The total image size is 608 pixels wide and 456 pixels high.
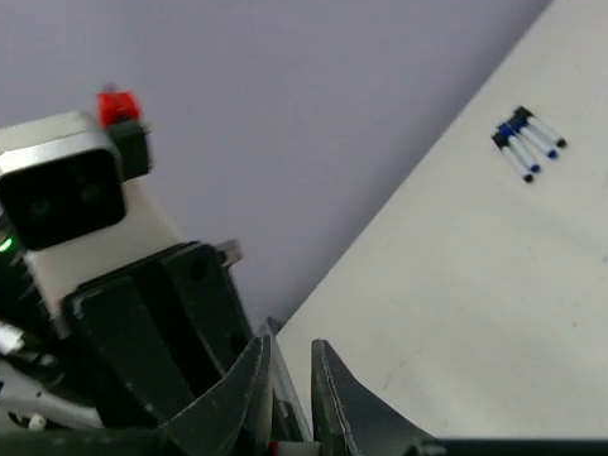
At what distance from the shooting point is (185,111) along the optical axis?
2.249 ft

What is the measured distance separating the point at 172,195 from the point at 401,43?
15.42 inches

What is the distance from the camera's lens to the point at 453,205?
632mm

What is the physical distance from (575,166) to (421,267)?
198 millimetres

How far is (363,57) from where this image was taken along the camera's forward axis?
0.718m

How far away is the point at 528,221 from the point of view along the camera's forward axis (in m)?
0.518

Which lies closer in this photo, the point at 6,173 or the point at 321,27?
the point at 6,173

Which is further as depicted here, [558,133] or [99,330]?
[558,133]

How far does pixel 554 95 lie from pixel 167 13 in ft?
1.587

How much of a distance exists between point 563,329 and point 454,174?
0.295m

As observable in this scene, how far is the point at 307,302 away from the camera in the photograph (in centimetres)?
77.3

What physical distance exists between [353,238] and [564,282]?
40.6 centimetres

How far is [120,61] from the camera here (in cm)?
64.3

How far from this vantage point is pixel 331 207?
0.790m

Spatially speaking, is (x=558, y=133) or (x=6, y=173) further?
(x=558, y=133)

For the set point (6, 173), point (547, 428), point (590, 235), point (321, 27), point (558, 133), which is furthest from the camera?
point (321, 27)

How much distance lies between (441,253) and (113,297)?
481 millimetres

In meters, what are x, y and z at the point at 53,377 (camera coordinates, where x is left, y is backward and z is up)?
(0.147, -0.283, -0.087)

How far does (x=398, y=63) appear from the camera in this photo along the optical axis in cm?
73.4

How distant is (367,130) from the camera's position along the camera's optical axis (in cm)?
75.8

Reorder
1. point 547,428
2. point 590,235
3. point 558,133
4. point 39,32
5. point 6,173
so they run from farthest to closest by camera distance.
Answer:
point 39,32 → point 558,133 → point 590,235 → point 547,428 → point 6,173

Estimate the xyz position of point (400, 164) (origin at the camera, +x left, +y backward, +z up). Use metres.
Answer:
(-0.150, -0.790, 0.098)

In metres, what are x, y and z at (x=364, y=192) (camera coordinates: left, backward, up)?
(-0.095, -0.794, 0.055)
